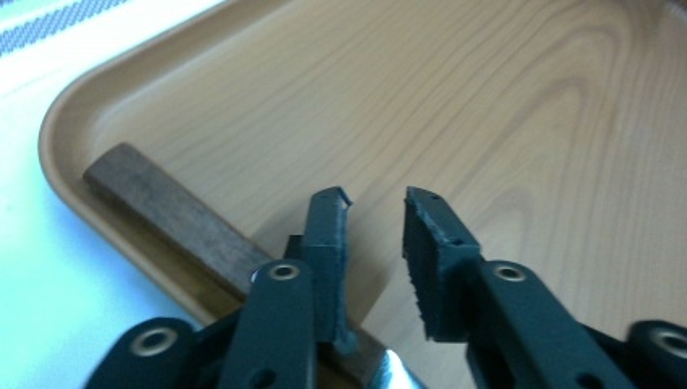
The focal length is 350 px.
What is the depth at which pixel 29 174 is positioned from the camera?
0.107 m

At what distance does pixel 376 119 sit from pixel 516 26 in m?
0.125

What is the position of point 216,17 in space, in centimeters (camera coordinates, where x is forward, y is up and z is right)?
(14.1, 7.2, -5.1)

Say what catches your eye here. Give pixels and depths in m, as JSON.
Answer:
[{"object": "dark wooden handle", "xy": [153, 198], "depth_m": 0.099}]

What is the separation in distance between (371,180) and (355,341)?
0.067 metres

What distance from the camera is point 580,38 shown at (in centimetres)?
21.7

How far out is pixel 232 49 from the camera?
5.71 inches

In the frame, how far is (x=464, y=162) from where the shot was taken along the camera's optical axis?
0.483 feet

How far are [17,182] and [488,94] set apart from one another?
0.615 ft

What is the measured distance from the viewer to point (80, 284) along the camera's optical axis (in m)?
0.097

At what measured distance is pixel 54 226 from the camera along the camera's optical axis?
102 mm

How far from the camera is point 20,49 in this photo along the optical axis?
4.97 inches

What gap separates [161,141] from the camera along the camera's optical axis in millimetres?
120

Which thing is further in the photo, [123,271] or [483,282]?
[123,271]

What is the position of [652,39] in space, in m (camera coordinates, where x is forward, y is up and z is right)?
(0.238, 0.106, 0.210)

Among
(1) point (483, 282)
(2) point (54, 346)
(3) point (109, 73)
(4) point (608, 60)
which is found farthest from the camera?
(4) point (608, 60)

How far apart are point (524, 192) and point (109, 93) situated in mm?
162

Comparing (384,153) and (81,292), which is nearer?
(81,292)
